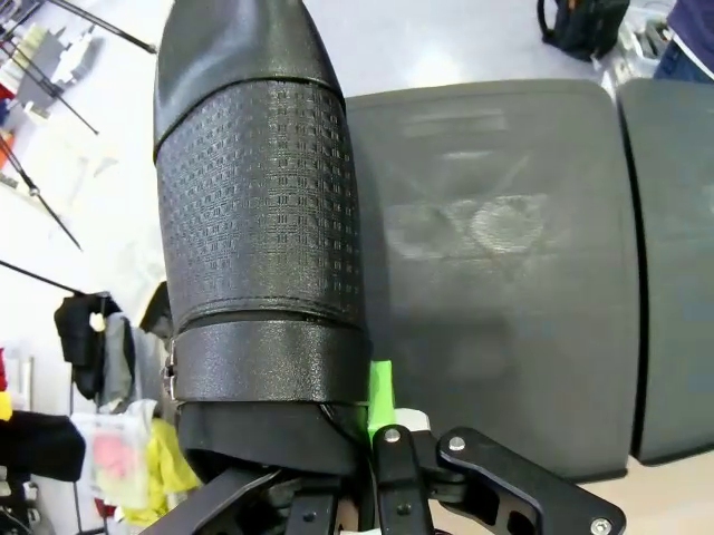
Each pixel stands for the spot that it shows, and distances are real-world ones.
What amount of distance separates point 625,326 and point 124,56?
309.5 cm

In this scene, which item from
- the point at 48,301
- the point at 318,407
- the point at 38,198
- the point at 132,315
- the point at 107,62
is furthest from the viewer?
the point at 107,62

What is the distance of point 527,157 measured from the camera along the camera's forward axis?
0.712 feet

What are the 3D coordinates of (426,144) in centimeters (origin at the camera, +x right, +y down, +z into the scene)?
(4.0, -7.7, 23.2)

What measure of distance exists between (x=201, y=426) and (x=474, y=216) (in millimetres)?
181

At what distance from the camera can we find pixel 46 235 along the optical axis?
73.51 inches

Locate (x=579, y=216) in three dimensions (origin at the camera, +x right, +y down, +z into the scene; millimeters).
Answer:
(126, -33, 209)

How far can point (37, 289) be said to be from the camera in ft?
5.904

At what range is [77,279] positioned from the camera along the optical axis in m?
1.674

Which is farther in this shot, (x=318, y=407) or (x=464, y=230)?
(x=464, y=230)

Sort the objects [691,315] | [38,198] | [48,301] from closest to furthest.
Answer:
[691,315] → [38,198] → [48,301]

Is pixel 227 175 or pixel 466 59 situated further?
pixel 466 59

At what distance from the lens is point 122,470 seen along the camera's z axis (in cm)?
112.6

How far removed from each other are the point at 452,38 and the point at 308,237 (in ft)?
5.662

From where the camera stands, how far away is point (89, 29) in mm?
2490

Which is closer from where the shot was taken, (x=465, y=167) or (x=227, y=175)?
(x=227, y=175)

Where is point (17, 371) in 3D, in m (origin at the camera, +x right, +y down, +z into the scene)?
(-1.984, 0.569, 1.688)

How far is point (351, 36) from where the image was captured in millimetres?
1621

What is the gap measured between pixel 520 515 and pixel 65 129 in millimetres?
2559

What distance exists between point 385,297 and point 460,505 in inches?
5.75

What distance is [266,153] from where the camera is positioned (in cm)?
10.8

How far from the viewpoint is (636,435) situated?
20.2 centimetres

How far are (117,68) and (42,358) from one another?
1.923 metres
